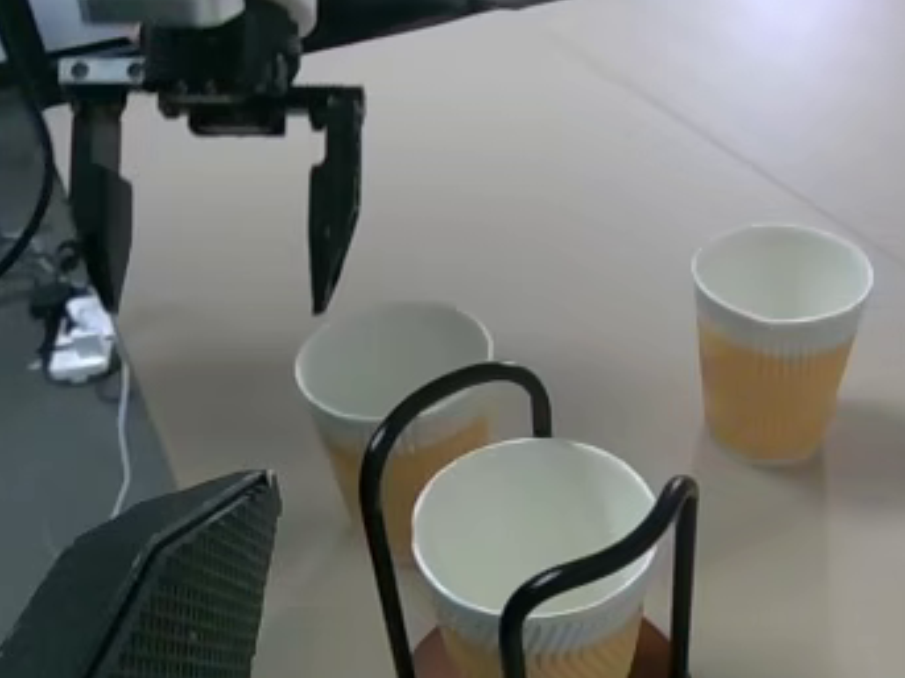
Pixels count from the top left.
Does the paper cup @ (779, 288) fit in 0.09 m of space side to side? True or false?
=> True.
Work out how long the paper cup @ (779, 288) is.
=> 0.098 m.
